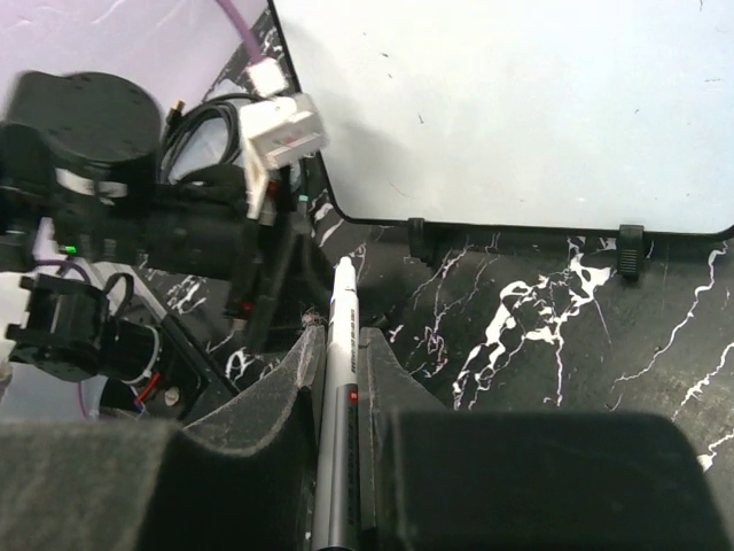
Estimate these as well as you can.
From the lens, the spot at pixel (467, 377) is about thirty-five centimetres away.
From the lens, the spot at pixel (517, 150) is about thirty-one centimetres away.
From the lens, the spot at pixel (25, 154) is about twenty-four centimetres away.
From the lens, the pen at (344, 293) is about eighteen centimetres away.
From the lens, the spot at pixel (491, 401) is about thirty-three centimetres away.
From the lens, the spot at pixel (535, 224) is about thirty-three centimetres away.
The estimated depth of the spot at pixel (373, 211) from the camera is forty-one centimetres.
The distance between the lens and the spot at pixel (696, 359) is twenty-eight centimetres.
